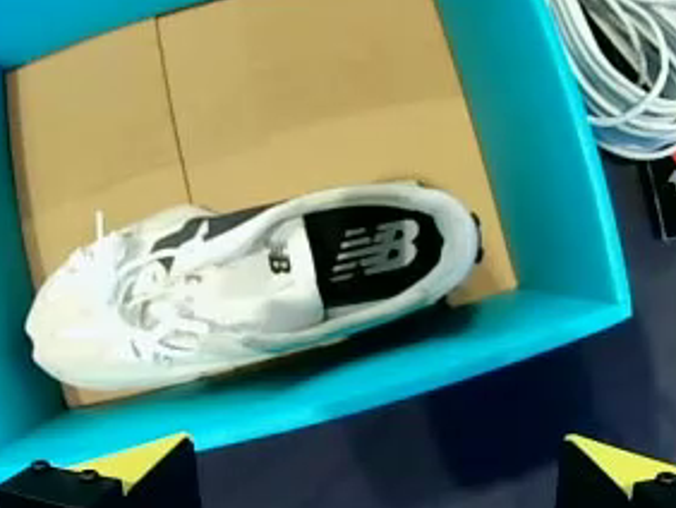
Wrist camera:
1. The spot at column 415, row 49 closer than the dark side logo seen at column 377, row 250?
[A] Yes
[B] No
B
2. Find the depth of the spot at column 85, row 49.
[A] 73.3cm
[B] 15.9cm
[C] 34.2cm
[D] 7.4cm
C
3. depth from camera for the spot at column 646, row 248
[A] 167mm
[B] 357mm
B
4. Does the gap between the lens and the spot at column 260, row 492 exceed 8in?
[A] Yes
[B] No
A
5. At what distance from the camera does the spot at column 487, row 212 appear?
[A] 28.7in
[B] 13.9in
B
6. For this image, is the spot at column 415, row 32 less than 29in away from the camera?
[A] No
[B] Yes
B
